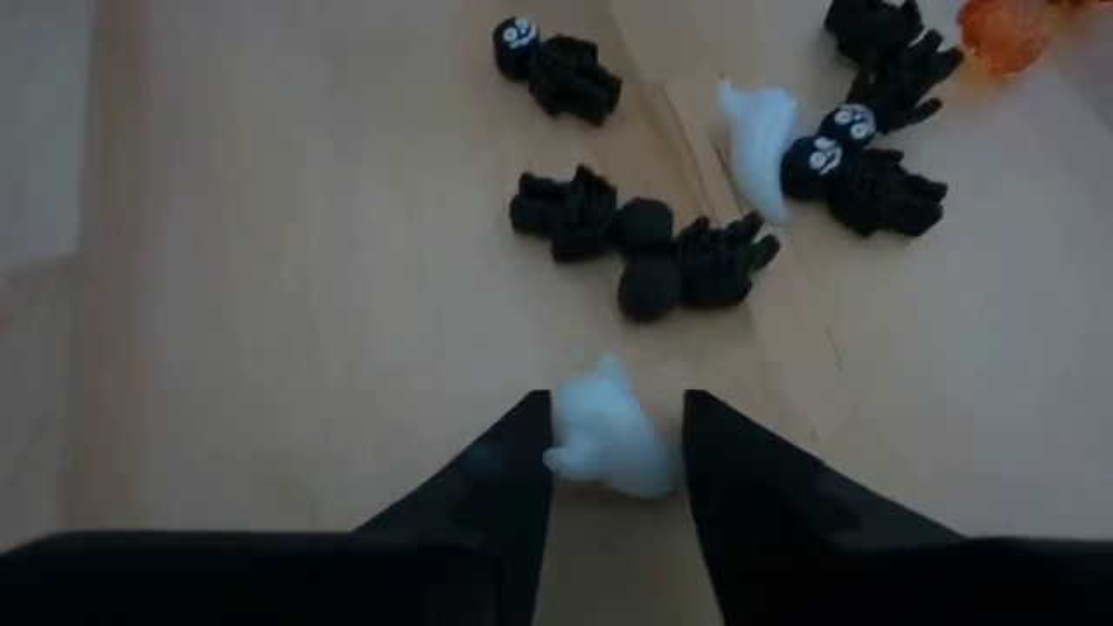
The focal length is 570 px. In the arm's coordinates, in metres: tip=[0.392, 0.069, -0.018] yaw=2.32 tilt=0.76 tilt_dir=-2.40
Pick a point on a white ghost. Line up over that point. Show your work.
White ghost: pixel (613, 451)
Where the gripper would land: (617, 411)
Offset right in the image ≈ -0.002 m
Offset up in the image ≈ -0.010 m
Image right, in the arm's axes = (cos(yaw), sin(yaw)) = (cos(2.32), sin(2.32)) = (-0.681, 0.732)
Image up, in the arm's axes = (-sin(yaw), cos(yaw)) = (-0.732, -0.681)
Move = offset right × image right + offset up × image up = -0.002 × (-0.681, 0.732) + (-0.010) × (-0.732, -0.681) = (0.009, 0.005) m
Target = tip + move = (0.392, 0.069) + (0.009, 0.005) = (0.401, 0.074) m
Length of the move = √(0.009² + 0.005²) = 0.010 m
Lined up already (within 0.02 m)? 0.010 < 0.02, so yes
